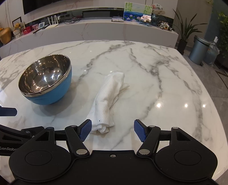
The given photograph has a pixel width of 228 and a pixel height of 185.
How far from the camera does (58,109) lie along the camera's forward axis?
8.24 inches

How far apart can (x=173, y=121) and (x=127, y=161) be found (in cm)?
19.8

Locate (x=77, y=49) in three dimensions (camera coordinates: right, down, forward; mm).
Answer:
(-144, -186, 380)

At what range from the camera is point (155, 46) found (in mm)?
435

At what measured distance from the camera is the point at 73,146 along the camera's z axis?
2.36 inches

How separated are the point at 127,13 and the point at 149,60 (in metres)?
1.273

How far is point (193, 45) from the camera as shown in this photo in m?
1.328

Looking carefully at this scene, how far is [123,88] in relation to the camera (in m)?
0.255

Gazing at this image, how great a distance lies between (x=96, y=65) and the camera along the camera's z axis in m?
0.311

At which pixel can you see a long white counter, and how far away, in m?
[99, 28], 1.138 m

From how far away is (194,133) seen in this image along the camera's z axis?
0.599ft

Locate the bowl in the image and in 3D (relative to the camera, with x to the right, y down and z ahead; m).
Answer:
(45, 81), at (-0.161, -0.036, 0.216)

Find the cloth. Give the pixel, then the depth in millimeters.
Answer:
(108, 102), 197 millimeters

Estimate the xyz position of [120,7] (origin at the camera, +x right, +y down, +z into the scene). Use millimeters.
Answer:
(102, -1221, 1097)

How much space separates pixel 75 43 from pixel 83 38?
0.998m

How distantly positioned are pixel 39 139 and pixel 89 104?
6.32 inches

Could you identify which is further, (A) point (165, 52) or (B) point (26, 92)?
(A) point (165, 52)

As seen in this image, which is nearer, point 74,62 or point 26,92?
point 26,92

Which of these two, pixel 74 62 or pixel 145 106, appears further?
pixel 74 62

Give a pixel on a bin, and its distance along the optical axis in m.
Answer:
[198,49], 1.068 m

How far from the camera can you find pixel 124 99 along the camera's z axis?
0.770 ft
